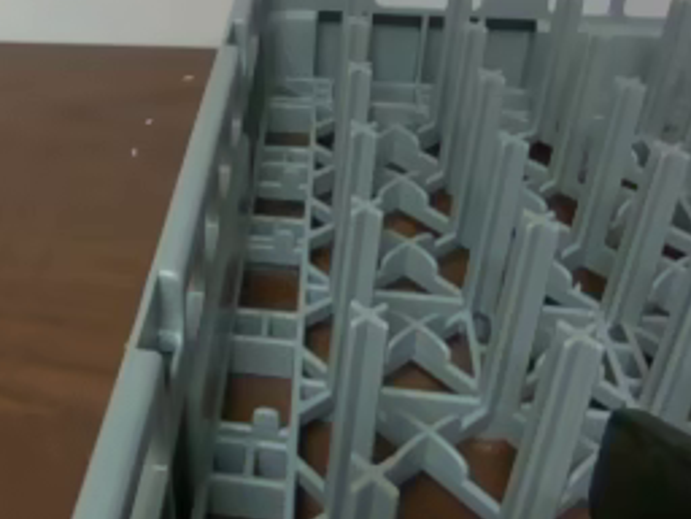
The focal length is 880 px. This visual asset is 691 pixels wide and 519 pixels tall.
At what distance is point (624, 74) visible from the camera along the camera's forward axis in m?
0.47

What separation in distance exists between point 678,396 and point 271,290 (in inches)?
6.16

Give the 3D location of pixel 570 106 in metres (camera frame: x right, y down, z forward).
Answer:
(0.111, -0.079, 0.475)

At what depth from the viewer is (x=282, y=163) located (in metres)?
0.46

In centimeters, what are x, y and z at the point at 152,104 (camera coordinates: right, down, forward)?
(-11.7, -9.4, 51.7)

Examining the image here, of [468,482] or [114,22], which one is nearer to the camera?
[468,482]

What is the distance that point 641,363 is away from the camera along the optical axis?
369 mm

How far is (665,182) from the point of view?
35.7cm

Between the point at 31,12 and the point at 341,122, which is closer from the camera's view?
the point at 341,122

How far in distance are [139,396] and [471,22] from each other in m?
0.38

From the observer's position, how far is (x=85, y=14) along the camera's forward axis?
0.57 metres

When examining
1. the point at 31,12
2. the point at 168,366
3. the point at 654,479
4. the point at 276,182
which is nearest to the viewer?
the point at 654,479

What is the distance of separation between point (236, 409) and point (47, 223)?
0.486 ft

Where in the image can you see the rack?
[562, 228]

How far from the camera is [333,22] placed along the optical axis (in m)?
0.48

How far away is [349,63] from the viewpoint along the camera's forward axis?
1.470ft

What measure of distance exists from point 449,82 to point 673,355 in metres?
0.21

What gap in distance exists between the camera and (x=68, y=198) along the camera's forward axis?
0.43 metres
